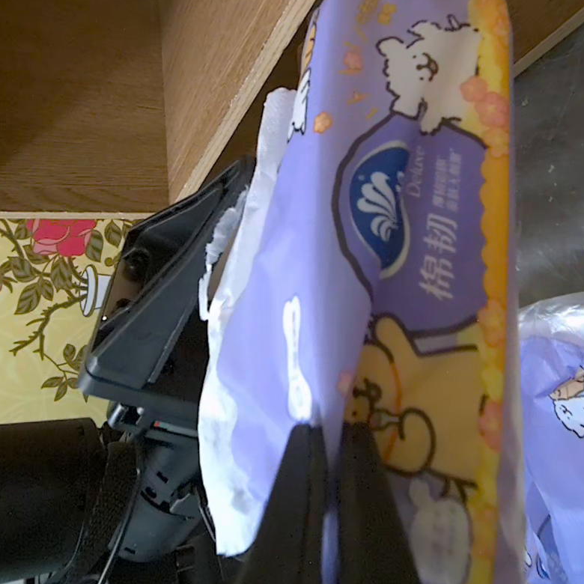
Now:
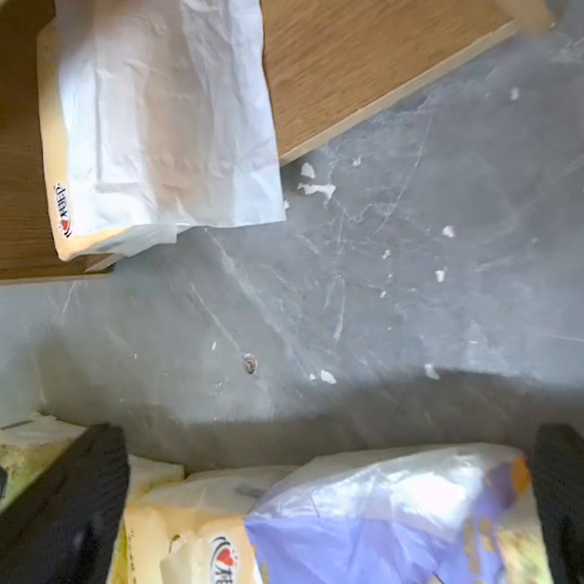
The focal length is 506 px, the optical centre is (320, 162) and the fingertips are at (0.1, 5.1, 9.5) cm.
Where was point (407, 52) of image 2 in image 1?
[552, 9]
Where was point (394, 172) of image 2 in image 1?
[553, 105]
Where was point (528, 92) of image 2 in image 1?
out of view
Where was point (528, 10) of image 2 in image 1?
out of view
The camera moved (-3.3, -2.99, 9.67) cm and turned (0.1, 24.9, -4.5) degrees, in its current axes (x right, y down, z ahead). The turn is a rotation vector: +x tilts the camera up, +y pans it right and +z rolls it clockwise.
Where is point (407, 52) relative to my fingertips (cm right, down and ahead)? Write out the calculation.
Same point in image 1: (552, 9)
Lens distortion: small
With the camera's turn undone = (552, 9) rotated by (-0.1, -24.9, 4.5) degrees = (328, 33)
Disparity in x = 328 - 407 = -79 px
Pixels from centre = 328 - 320 = 8 px
Depth = (focal length × move right - pixels from centre × move ahead) / disparity = (506 × (-3.3) - 8 × 9.67) / (-79) = (-1669.8 - 77.36) / (-79) = -1747.16 / (-79) = 22.1 cm
Right of the camera ≈ 3.8 cm
Down from the camera ≈ -4.5 cm
From the fingertips = (right, down, depth) - fingertips = (3.8, -4.5, 22.1) - (0.1, 5.1, 9.5) = (3.7, -9.6, 12.6) cm
Between the fingers? no
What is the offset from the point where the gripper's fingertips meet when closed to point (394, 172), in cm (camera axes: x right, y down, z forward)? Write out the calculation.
Same point in image 1: (553, 105)
Lens distortion: small
With the camera's turn undone = (553, 105) rotated by (-0.1, -24.9, 4.5) degrees = (322, 120)
Disparity in x = 322 - 394 = -72 px
Pixels from centre = 322 - 320 = 2 px
Depth = (focal length × move right - pixels from centre × move ahead) / disparity = (506 × (-3.3) - 2 × 9.67) / (-72) = (-1669.8 - 19.34) / (-72) = -1689.14 / (-72) = 23.5 cm
Right of the camera = (x - centre x) × depth / focal length = (394 - 320) × 23.5 / 506 = 3.4 cm
Down from the camera = (y - centre y) × depth / focal length = (172 - 162) × 23.5 / 506 = 0.5 cm
From the fingertips = (right, down, depth) - fingertips = (3.4, 0.5, 23.5) - (0.1, 5.1, 9.5) = (3.3, -4.6, 14.0) cm
Between the fingers? no
